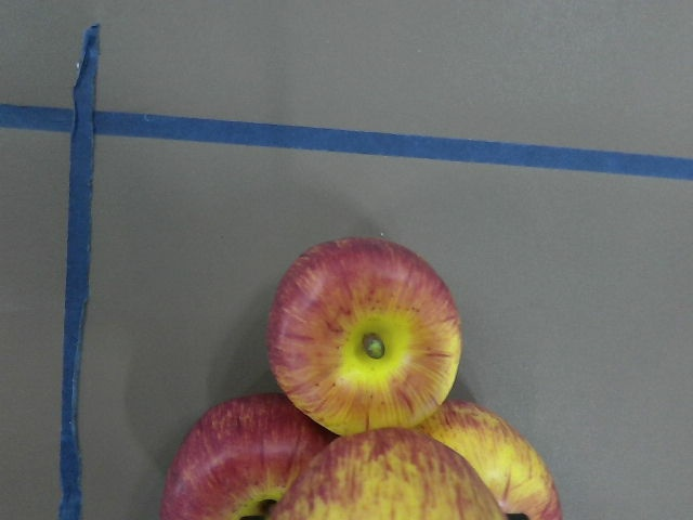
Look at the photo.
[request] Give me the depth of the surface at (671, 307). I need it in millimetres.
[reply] Roughly 230 mm from the viewpoint.
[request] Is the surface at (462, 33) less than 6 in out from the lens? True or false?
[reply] false
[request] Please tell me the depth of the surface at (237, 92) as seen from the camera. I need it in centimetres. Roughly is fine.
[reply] The surface at (237, 92) sits about 21 cm away.
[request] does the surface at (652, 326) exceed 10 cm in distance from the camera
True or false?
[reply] true
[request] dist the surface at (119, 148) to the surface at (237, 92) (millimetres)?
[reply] I get 54 mm.
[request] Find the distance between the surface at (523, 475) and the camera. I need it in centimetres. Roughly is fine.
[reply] It's about 17 cm away.
